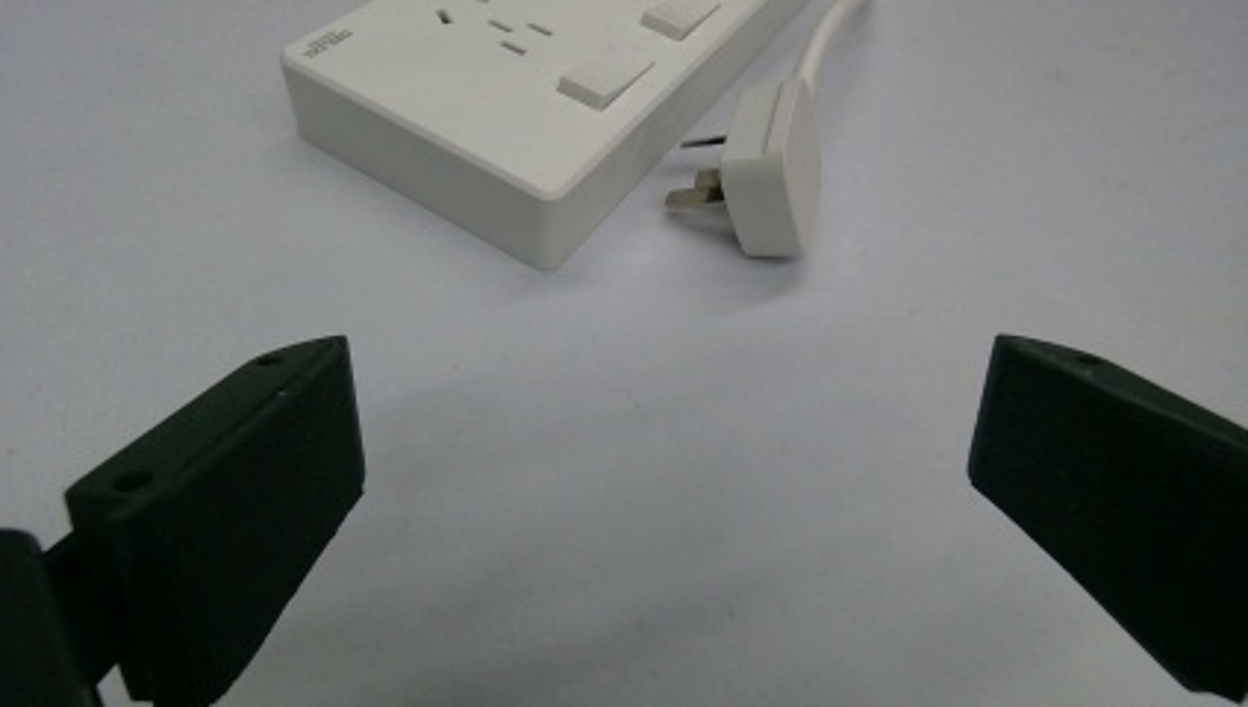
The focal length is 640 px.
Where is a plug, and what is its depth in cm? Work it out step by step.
Pixel: (763, 181)
Endpoints: (736, 229), (782, 83)
Size in the image = sqrt((782 - 736)**2 + (229 - 83)**2) = 153 px
Physical size ~ 3.8 cm
Distance from the camera = focal length * physical size / size in the image = 640 * 3.8 / 153 = 15.9 cm
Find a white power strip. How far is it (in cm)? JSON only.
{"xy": [507, 107], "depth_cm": 16.1}
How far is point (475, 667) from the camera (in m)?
0.112
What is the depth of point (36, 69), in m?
0.179
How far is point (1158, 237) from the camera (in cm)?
20.9
